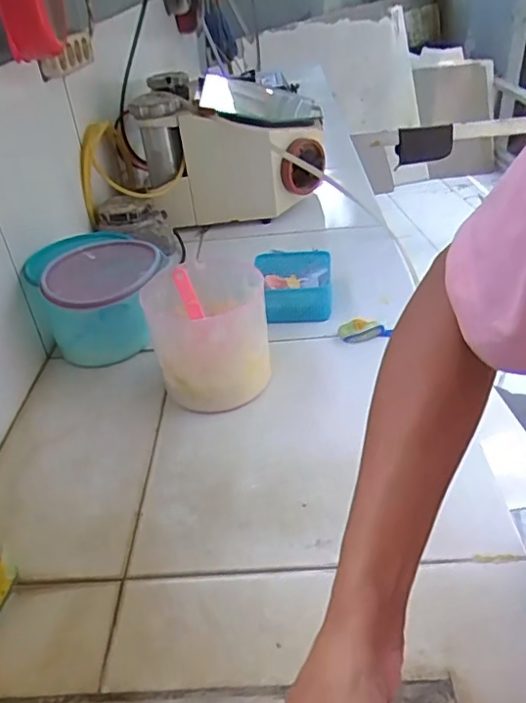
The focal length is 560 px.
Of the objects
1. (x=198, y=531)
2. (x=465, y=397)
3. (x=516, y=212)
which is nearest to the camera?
(x=516, y=212)

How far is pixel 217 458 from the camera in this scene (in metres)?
0.69

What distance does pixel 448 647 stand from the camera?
0.48 m

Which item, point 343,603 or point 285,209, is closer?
point 343,603

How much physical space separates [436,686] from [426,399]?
265mm

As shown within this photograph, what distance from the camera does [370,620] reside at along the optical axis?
0.32m

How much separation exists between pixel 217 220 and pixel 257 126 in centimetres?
21.1

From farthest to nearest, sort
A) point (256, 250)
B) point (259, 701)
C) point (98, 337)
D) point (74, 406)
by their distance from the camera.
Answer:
point (256, 250), point (98, 337), point (74, 406), point (259, 701)

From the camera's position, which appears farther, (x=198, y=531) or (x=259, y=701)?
(x=198, y=531)

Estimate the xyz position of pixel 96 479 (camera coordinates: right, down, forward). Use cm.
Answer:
(-20.4, 15.6, 69.1)

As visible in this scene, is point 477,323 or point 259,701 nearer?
point 477,323

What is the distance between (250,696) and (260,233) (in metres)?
0.92

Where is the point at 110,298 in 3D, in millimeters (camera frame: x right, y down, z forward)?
(-196, -69, 727)

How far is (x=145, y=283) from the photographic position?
736mm

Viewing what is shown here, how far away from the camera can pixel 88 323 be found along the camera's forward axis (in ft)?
2.82

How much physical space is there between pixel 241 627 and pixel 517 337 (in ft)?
1.17

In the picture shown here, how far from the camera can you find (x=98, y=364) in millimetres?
896

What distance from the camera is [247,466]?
66.6 centimetres

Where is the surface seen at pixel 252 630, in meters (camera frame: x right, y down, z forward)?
(-0.009, 0.249, 0.506)

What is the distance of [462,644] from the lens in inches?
18.92

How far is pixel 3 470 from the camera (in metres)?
0.71

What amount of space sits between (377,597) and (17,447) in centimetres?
55.9

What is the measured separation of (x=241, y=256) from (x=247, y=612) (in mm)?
813
